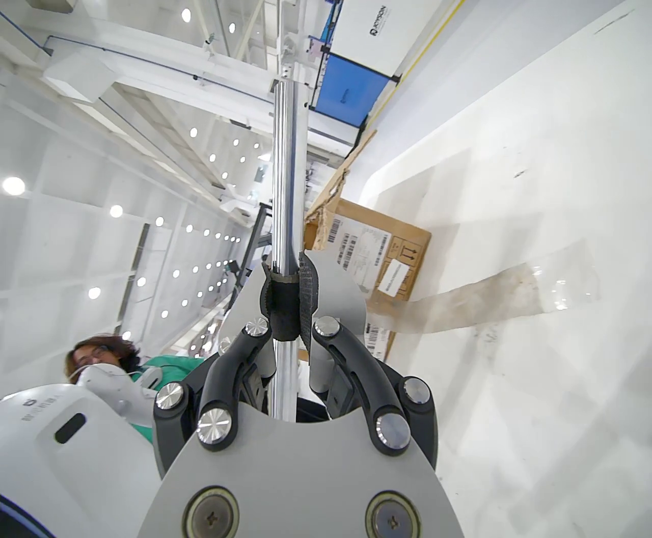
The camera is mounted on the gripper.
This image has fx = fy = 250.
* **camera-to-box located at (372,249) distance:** 339 millimetres
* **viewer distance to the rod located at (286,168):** 109 millimetres
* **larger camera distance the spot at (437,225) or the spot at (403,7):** the spot at (403,7)
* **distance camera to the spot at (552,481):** 127 millimetres
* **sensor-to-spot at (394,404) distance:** 63 millimetres
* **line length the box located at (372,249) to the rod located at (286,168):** 250 millimetres
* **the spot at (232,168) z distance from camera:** 6307 millimetres
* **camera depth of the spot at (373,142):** 3827 millimetres
